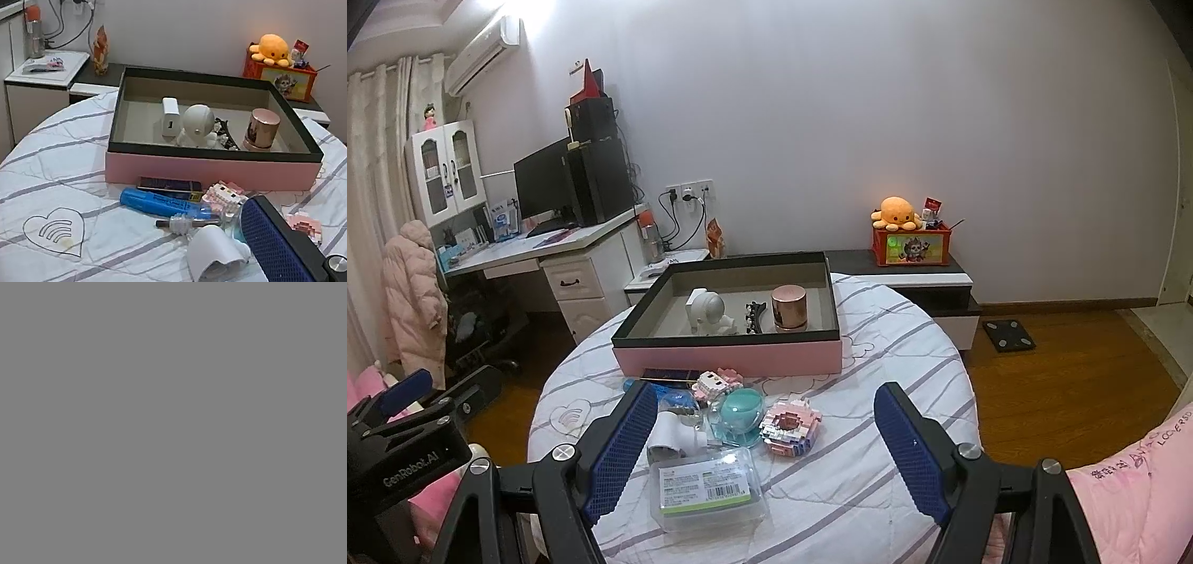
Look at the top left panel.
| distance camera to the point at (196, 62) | 1.55 meters |
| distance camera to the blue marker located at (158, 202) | 0.34 meters |
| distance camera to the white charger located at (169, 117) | 0.45 meters |
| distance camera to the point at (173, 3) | 1.38 meters |
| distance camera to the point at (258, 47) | 1.37 meters |
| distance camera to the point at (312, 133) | 0.54 meters |
